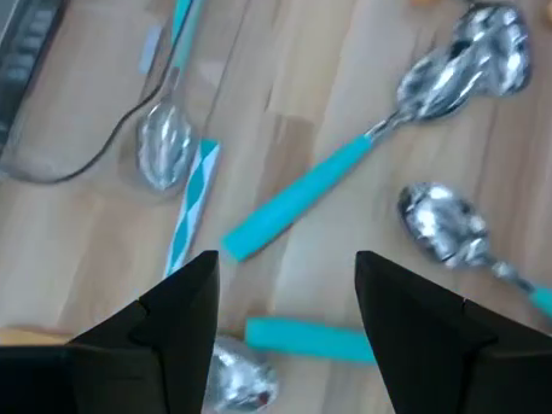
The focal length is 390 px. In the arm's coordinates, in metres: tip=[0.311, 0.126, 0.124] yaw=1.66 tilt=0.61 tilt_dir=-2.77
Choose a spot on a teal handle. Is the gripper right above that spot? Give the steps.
Teal handle: at (276, 215)
Where the gripper would land: (311, 281)
Error right in the image ≈ -0.020 m
Error up in the image ≈ 0.040 m
Image right, in the arm's axes = (cos(yaw), sin(yaw)) = (cos(1.66), sin(1.66)) = (-0.089, 0.996)
Image up, in the arm's axes = (-sin(yaw), cos(yaw)) = (-0.996, -0.089)
Move = error right · image right + error up · image up = -0.020 · (-0.089, 0.996) + 0.040 · (-0.996, -0.089) = (-0.038, -0.023) m
Target = tip + move = (0.311, 0.126) + (-0.038, -0.023) = (0.273, 0.103) m
Length of the move = √((-0.038)² + (-0.023)²) = 0.044 m
Lined up (within 0.02 m)? 0.044 ≥ 0.02, so no
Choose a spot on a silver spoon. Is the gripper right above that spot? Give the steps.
Silver spoon: at (445, 222)
Where the gripper would land: (311, 281)
Error right in the image ≈ 0.074 m
Error up in the image ≈ 0.031 m
Image right, in the arm's axes = (cos(yaw), sin(yaw)) = (cos(1.66), sin(1.66)) = (-0.089, 0.996)
Image up, in the arm's axes = (-sin(yaw), cos(yaw)) = (-0.996, -0.089)
Move = error right · image right + error up · image up = 0.074 · (-0.089, 0.996) + 0.031 · (-0.996, -0.089) = (-0.037, 0.071) m
Target = tip + move = (0.311, 0.126) + (-0.037, 0.071) = (0.274, 0.197) m
Length of the move = √((-0.037)² + 0.071²) = 0.080 m
Lined up (within 0.02 m)? 0.080 ≥ 0.02, so no
